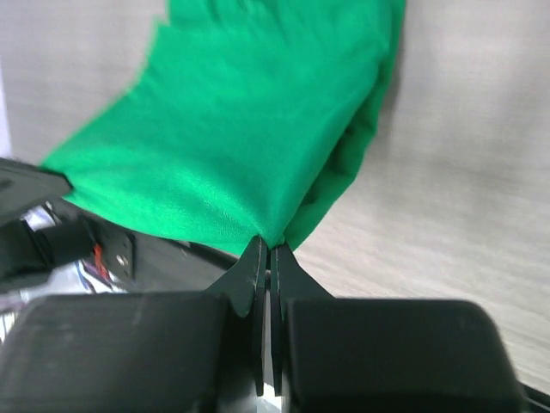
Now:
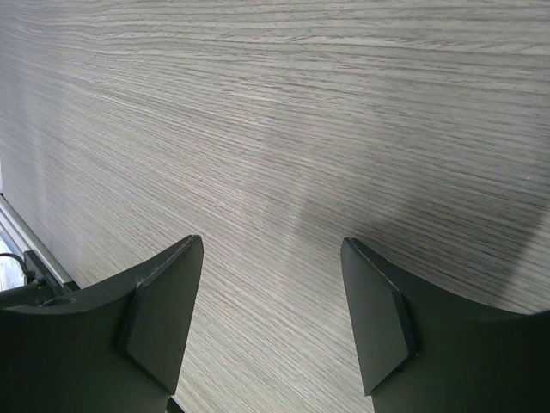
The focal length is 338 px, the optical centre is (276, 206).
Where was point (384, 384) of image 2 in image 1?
on the gripper
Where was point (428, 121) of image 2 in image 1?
out of view
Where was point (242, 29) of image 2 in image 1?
out of view
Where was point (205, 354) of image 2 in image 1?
hidden
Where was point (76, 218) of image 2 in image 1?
hidden
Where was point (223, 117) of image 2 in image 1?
out of view
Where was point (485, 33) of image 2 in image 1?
out of view
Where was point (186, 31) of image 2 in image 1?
out of view
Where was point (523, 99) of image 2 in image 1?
out of view
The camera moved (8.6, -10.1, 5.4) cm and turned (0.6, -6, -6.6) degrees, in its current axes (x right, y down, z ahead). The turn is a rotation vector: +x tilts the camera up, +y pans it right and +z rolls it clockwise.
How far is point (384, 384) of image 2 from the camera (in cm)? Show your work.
In image 1: it moves with the camera, so can't triangulate
Depth ≈ 9.3 cm
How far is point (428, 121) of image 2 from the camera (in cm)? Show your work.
In image 1: out of view, so can't triangulate
Depth ≈ 12.5 cm
